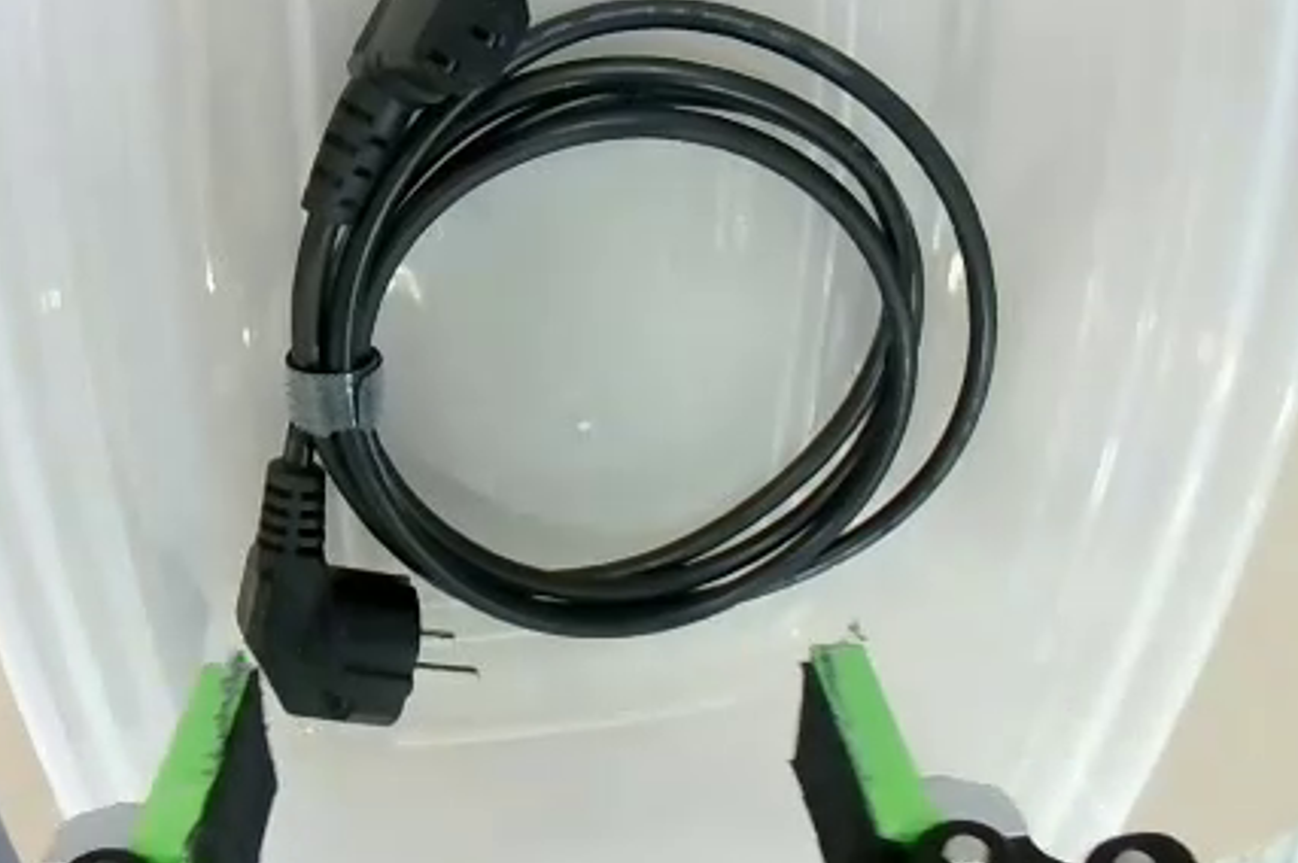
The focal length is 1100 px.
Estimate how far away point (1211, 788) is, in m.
0.44
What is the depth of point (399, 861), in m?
0.34
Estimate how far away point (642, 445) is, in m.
0.27
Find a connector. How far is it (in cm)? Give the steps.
Location: (329, 630)
Edge pixels: (244, 582), (416, 603)
Span in pixels = √((416 - 244)² + (603 - 582)²) = 173 px
Real span ≈ 3.8 cm
Depth = focal length × real span / span in pixels = 1100 × 3.8 / 173 = 24.2 cm
